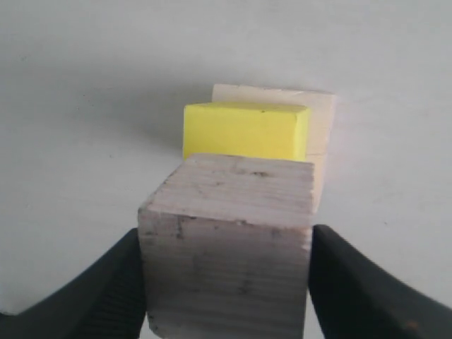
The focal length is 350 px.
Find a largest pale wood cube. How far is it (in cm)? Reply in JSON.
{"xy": [224, 227], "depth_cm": 8.9}
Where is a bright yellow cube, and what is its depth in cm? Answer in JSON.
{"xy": [267, 131], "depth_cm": 17.3}
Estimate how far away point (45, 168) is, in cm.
41.3
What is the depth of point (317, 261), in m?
0.104
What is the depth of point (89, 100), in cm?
37.6
